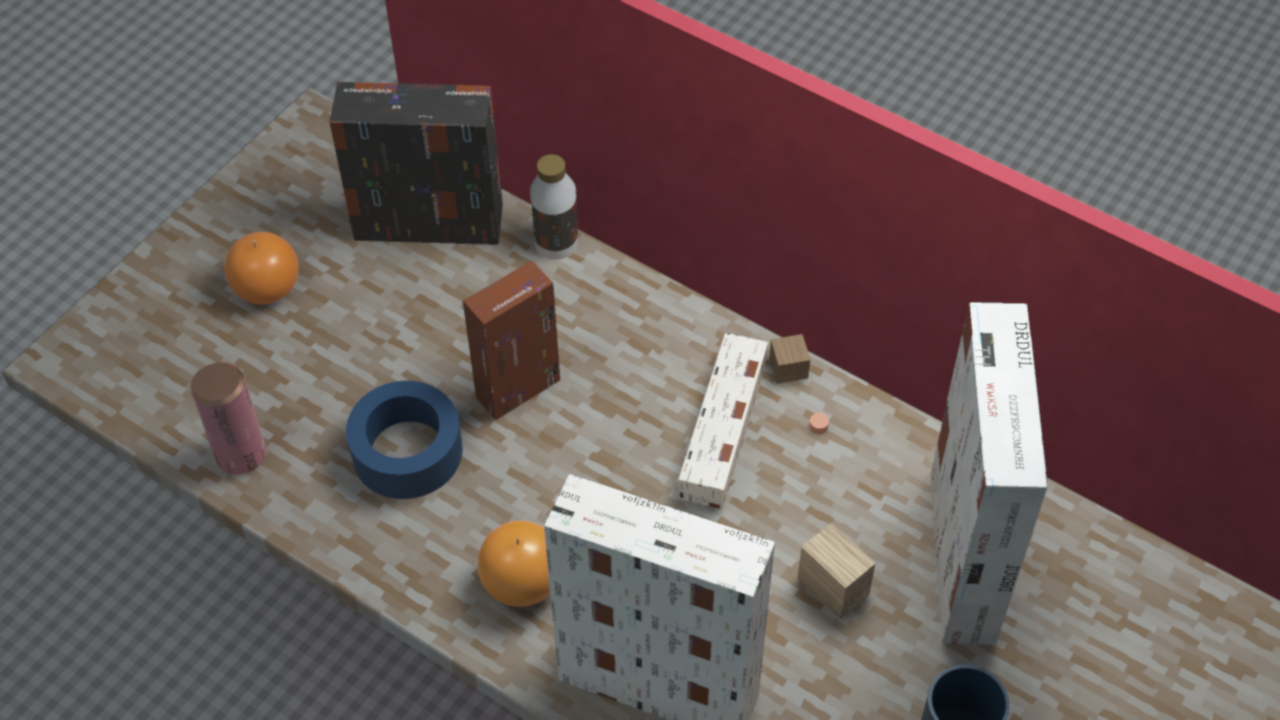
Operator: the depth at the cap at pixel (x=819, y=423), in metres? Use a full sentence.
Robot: From the viewpoint of this photo, the cap at pixel (x=819, y=423) is 1.93 meters away.
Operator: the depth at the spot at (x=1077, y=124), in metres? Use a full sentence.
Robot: From the viewpoint of this photo, the spot at (x=1077, y=124) is 3.12 meters away.
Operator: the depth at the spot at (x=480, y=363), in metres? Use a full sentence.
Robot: From the viewpoint of this photo, the spot at (x=480, y=363) is 1.89 meters away.
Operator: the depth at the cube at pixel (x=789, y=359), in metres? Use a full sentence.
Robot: From the viewpoint of this photo, the cube at pixel (x=789, y=359) is 1.95 meters away.
